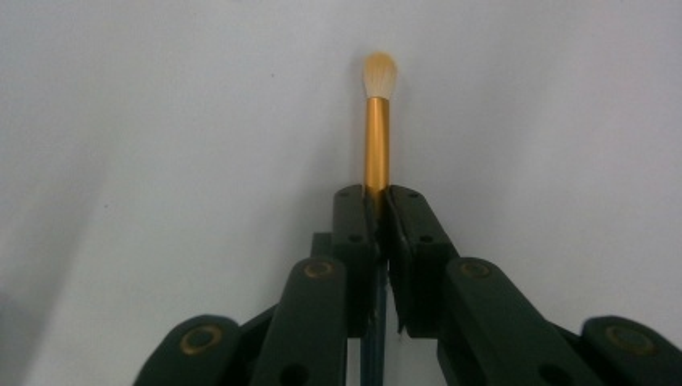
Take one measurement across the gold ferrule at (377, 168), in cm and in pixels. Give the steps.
Actual size ≈ 3.3 cm
Opposite edges: (377, 97), (377, 214)
Apparent size = 214 - 97 = 117 px
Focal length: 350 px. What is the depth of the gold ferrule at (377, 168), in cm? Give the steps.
Depth = focal length × actual size / apparent size = 350 × 3.3 / 117 = 9.9 cm
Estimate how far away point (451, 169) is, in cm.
11.1
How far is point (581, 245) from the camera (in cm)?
11.7
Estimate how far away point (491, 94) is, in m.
0.111
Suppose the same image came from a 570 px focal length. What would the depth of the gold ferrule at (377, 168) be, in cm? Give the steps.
Depth = focal length × actual size / apparent size = 570 × 3.3 / 117 = 16.1 cm
